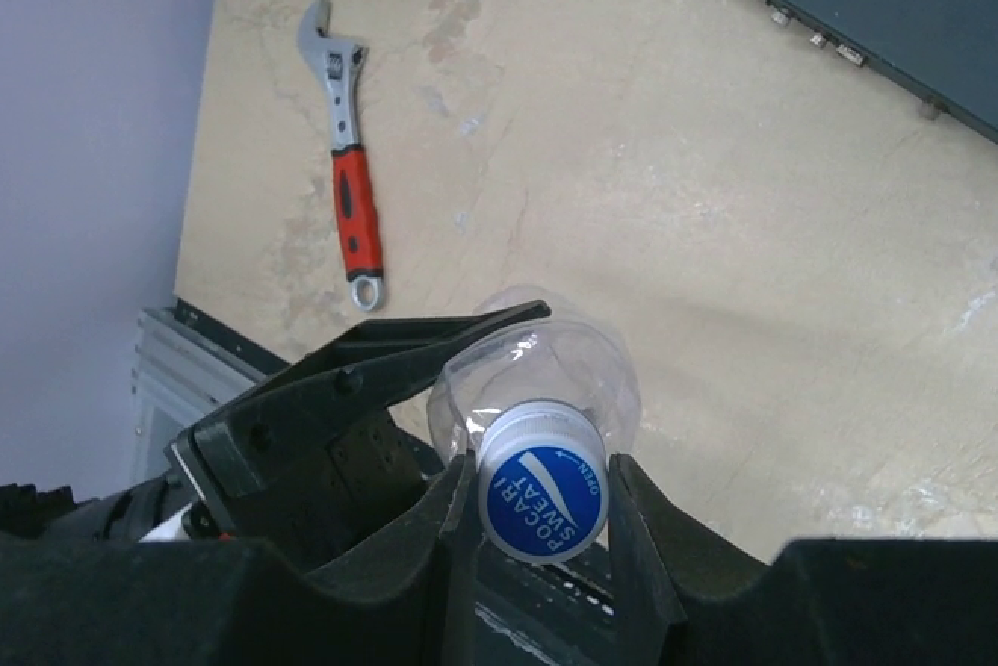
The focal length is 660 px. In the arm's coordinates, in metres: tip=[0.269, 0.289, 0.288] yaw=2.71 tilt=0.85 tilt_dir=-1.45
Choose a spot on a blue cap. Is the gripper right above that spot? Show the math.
Blue cap: pixel (545, 504)
Going straight down, the gripper lands at: (789, 359)
Gap right in the image: about 0.010 m, ignoring height (the point only appears left of the landing spot because of the viewpoint)
Gap up in the image: about 0.000 m
Image right, in the arm's axes = (cos(yaw), sin(yaw)) = (cos(2.71), sin(2.71)) = (-0.908, 0.418)
Image up, in the arm's axes = (-sin(yaw), cos(yaw)) = (-0.418, -0.908)
Move = gap right * image right + gap up * image up = 0.010 * (-0.908, 0.418) + 0.000 * (-0.418, -0.908) = (-0.009, 0.004) m
Goal = tip + move = (0.269, 0.289) + (-0.009, 0.004) = (0.260, 0.293) m
Length of the move = sqrt((-0.009)^2 + 0.004^2) = 0.010 m
Lined up (within 0.02 m)? 0.010 < 0.02, so yes
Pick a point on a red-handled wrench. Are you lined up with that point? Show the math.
Red-handled wrench: pixel (356, 200)
Going straight down, the gripper lands at: (789, 359)
Gap right in the image: about -0.329 m
Gap up in the image: about 0.114 m
Image right, in the arm's axes = (cos(yaw), sin(yaw)) = (cos(2.71), sin(2.71)) = (-0.908, 0.418)
Image up, in the arm's axes = (-sin(yaw), cos(yaw)) = (-0.418, -0.908)
Move = gap right * image right + gap up * image up = -0.329 * (-0.908, 0.418) + 0.114 * (-0.418, -0.908) = (0.251, -0.241) m
Goal = tip + move = (0.269, 0.289) + (0.251, -0.241) = (0.520, 0.048) m
Length of the move = sqrt(0.251^2 + (-0.241)^2) = 0.348 m
Lined up (within 0.02 m)? 0.348 >= 0.02, so no
